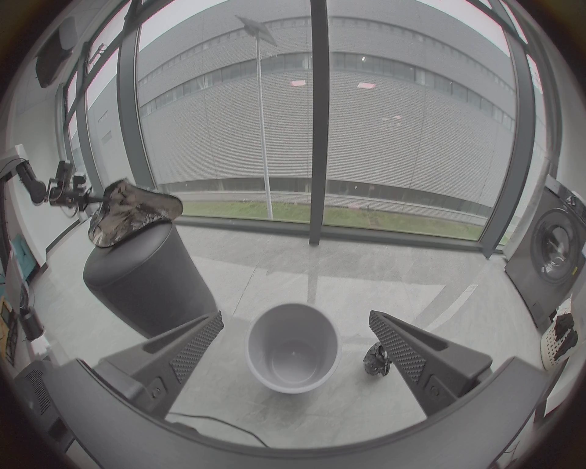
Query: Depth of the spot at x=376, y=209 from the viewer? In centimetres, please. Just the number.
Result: 101.6
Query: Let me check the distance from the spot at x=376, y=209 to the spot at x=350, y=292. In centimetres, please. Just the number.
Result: 63.3
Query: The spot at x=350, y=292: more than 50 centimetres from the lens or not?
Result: Yes
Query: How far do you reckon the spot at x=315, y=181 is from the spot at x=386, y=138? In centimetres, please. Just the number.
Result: 51.6
